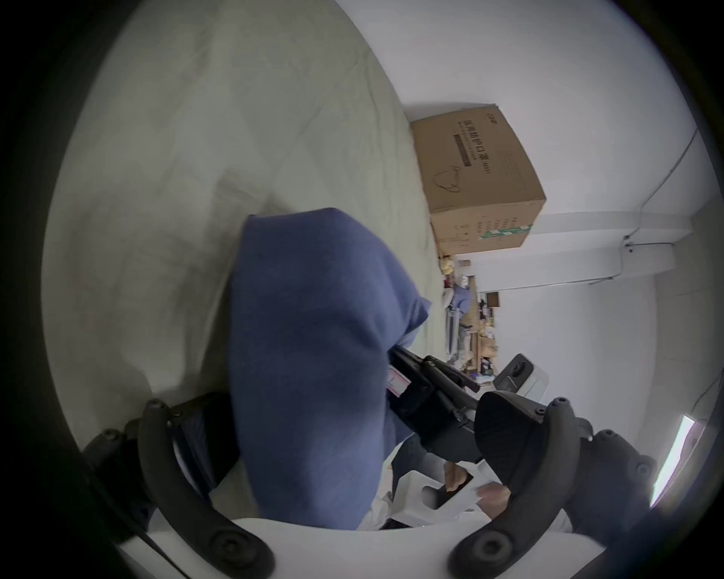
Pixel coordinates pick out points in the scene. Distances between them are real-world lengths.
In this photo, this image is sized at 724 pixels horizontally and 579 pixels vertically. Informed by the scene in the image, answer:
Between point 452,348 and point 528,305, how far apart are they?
248.6 centimetres

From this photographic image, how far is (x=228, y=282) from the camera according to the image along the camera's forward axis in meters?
0.08

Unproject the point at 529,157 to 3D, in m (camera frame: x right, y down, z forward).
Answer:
(1.115, -0.882, 0.946)

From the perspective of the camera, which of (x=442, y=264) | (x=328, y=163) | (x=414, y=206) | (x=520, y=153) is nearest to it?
(x=328, y=163)

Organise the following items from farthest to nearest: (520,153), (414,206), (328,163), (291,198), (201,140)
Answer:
(520,153)
(414,206)
(328,163)
(291,198)
(201,140)

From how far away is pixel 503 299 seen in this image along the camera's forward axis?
8.677 feet

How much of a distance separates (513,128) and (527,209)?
641mm

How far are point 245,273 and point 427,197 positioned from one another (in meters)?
0.85

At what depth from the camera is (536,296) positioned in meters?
2.41

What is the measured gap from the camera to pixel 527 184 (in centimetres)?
59.7

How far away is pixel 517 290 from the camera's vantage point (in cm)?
256.0

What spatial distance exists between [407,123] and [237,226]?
101.0cm

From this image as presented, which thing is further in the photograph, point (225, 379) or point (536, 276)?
point (536, 276)

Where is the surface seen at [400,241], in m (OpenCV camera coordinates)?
(0.060, -0.076, 0.327)

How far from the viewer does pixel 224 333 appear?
0.247 ft

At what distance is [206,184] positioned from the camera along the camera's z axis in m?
0.07

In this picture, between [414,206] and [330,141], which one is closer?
[330,141]

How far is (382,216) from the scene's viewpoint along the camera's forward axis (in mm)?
261

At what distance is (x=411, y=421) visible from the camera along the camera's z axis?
5.40 inches

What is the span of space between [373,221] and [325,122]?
0.12 m

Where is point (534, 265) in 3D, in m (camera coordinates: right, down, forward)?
(2.452, -0.347, 2.404)

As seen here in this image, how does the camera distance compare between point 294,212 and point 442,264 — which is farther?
point 442,264
